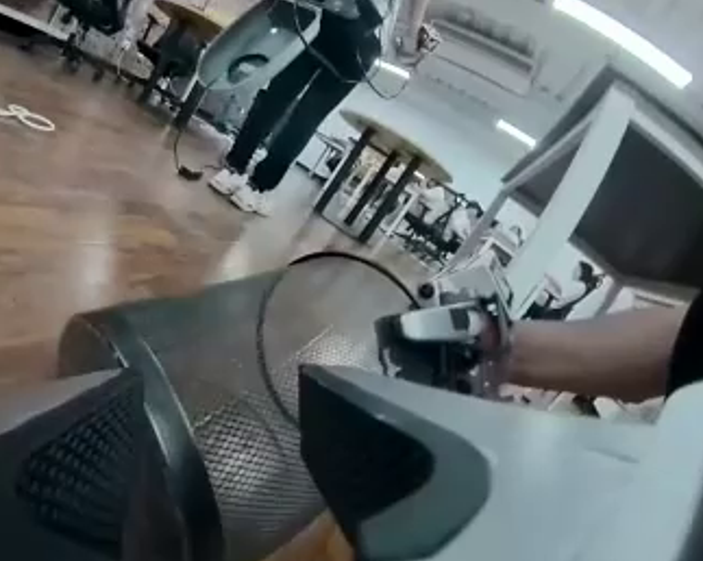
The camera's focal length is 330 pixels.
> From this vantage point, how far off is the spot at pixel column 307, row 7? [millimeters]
690
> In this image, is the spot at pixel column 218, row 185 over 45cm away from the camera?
Yes.
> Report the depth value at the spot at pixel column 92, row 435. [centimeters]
5.5
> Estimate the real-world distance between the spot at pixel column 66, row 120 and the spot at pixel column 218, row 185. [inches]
22.8
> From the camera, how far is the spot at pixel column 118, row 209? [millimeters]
532
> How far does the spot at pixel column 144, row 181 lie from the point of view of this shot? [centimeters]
73.1
